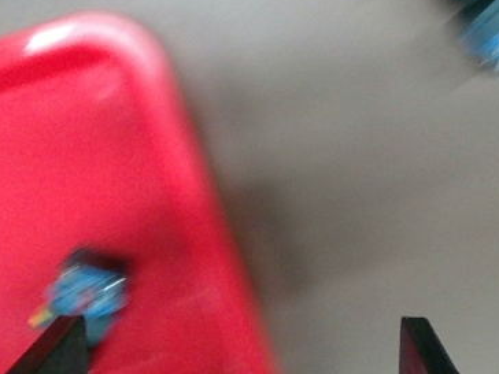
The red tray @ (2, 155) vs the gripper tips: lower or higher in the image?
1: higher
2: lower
1
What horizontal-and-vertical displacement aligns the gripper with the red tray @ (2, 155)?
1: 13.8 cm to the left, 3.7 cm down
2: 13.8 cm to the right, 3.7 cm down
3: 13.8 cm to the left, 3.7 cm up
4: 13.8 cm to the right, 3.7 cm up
3
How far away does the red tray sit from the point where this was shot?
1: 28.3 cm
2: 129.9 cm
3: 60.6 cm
1
